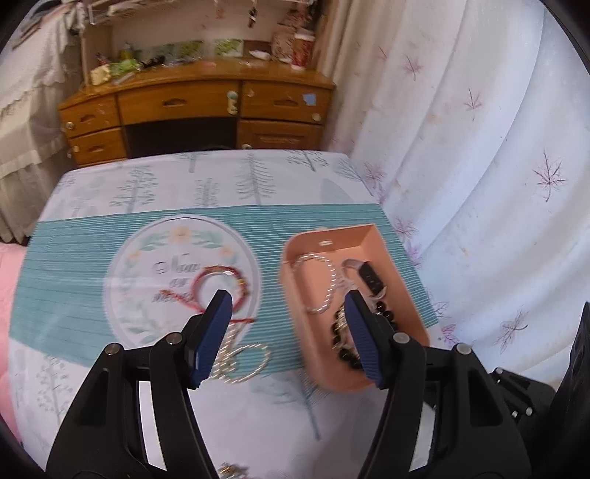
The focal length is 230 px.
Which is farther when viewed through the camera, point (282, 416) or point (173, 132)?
point (173, 132)

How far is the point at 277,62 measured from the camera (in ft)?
2.95

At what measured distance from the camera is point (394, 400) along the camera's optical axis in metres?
0.04

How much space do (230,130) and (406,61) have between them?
67.2cm

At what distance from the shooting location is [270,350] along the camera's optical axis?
0.21 metres

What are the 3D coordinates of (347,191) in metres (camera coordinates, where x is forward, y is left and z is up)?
(0.400, -0.106, 0.073)

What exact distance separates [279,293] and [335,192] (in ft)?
0.71

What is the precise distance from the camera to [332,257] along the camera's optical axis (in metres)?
0.30

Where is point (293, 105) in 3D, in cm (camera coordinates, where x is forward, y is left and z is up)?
(76.9, -1.7, 47.8)

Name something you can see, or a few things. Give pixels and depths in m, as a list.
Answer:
- pink tray (395, 273): 0.248 m

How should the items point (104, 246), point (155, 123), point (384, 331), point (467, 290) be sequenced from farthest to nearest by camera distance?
point (155, 123)
point (467, 290)
point (104, 246)
point (384, 331)

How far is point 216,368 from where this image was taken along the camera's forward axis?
0.19 meters

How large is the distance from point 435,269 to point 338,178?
26.7 centimetres

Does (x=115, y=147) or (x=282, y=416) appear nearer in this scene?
(x=282, y=416)

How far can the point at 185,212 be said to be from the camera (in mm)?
308

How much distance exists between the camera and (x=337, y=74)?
0.73 metres

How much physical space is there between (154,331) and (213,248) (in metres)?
0.13

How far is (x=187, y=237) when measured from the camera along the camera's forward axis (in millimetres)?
283
